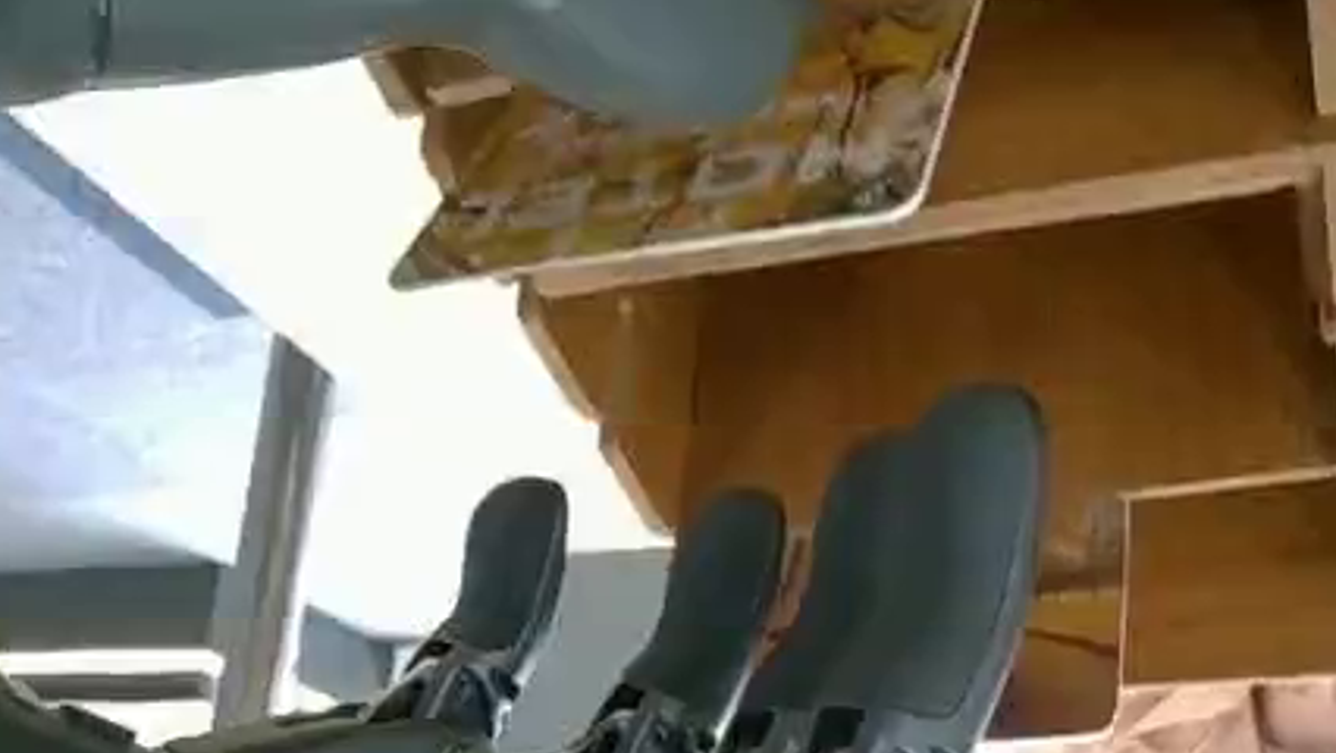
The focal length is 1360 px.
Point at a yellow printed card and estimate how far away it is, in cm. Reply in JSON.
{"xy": [713, 155], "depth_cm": 13.3}
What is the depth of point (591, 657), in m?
1.10
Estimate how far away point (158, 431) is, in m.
2.26
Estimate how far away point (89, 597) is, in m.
2.83
